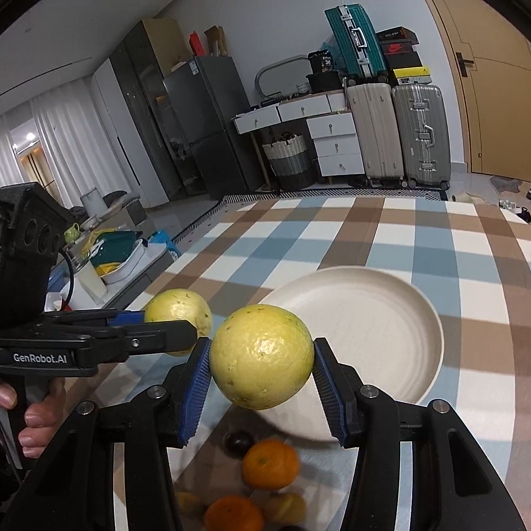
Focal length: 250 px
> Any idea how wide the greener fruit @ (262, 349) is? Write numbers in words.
Five centimetres.
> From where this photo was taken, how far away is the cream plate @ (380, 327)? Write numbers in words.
Twenty-three centimetres.
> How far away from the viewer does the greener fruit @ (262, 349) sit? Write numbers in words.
Ten centimetres.
